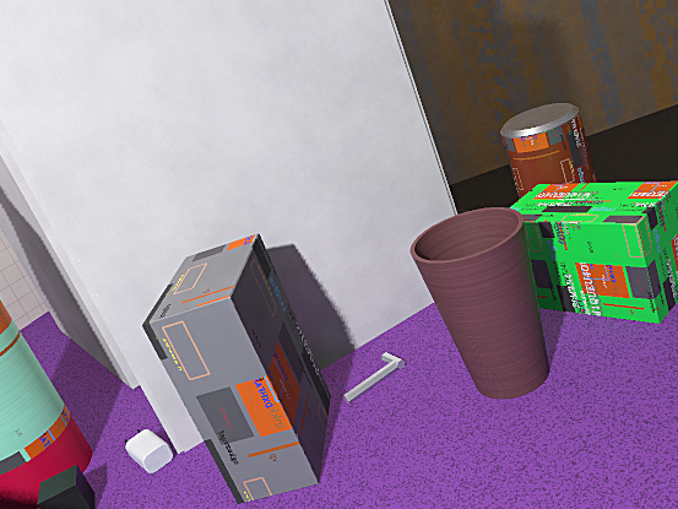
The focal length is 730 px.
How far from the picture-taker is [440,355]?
1.867 ft

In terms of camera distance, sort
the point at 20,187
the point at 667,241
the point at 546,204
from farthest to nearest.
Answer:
the point at 20,187 → the point at 546,204 → the point at 667,241

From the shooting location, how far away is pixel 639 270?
49.2 cm

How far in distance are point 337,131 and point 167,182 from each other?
0.14 m

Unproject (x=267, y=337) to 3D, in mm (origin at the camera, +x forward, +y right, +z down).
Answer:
(471, -46, 54)

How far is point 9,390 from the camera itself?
559 mm

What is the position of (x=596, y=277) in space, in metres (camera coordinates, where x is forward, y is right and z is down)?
(0.521, 0.184, 0.017)

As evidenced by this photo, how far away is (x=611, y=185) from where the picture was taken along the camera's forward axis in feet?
1.78

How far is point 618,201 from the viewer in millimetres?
514

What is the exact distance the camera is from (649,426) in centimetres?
42.0

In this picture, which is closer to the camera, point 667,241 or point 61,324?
point 667,241

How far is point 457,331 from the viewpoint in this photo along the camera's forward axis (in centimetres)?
47.6

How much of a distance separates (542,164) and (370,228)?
15.0 cm

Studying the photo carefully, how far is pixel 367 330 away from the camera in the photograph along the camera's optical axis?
0.63 metres

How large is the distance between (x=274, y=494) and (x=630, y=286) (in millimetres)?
282

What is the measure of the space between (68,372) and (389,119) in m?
0.47

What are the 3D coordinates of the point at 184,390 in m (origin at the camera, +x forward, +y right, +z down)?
(0.458, -0.097, 0.085)

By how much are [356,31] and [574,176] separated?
0.700 ft

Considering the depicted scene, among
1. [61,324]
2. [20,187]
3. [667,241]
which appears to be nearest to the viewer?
[667,241]

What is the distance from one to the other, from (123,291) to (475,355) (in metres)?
0.26

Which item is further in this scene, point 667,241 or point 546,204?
point 546,204

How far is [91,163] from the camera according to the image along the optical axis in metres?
0.51
